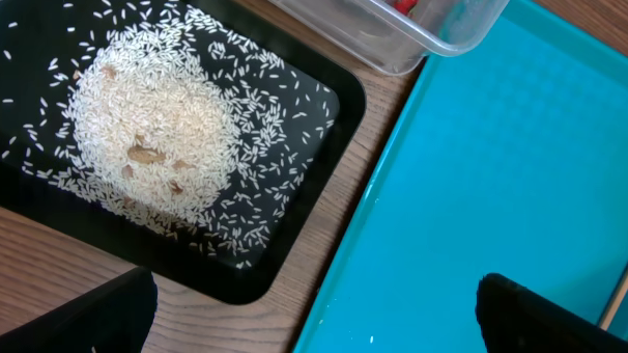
Input: I need the small brown food scrap near [143, 155] at the teal tray near [507, 192]. Do I move it left or right in the picture?
Output: right
Input: For the black tray near [17, 191] to end up horizontally centred in the image, which way sideways does it need to move?
Output: right
